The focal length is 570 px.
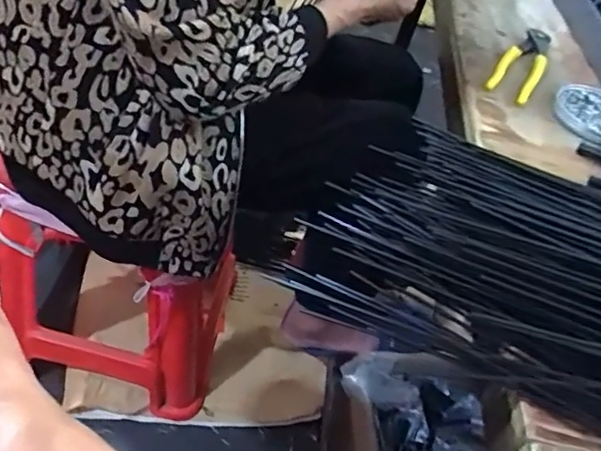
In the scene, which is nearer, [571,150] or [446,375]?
[571,150]

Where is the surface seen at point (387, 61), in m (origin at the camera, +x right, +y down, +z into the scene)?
(0.127, -0.243, 0.855)

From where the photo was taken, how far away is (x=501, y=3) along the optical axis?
78.0 centimetres

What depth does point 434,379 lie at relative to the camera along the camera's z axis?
0.990 metres

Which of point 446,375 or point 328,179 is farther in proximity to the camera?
point 446,375

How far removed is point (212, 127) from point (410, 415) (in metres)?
0.567

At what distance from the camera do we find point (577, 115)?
1.994 feet

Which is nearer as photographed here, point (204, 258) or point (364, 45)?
point (204, 258)

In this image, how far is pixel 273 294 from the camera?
1213 millimetres

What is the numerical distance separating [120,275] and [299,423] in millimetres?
472

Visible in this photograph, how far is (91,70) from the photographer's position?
23.09 inches

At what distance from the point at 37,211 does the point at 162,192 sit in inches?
9.60

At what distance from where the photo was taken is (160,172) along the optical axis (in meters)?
0.627

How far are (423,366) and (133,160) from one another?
58.1 centimetres

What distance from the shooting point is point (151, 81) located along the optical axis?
21.72 inches

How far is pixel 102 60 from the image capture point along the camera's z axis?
589 millimetres

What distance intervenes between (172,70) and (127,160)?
0.429 ft

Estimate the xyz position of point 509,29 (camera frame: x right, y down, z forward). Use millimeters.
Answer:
(255, -240, 719)

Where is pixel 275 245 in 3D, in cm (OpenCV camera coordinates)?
(-5.5, 4.4, 124.4)

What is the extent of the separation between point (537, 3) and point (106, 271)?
909 mm

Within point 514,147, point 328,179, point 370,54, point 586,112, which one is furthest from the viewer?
point 370,54

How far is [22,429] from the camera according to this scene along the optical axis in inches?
7.42

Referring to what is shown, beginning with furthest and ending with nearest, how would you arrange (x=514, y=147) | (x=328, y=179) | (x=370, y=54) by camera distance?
(x=370, y=54) → (x=328, y=179) → (x=514, y=147)
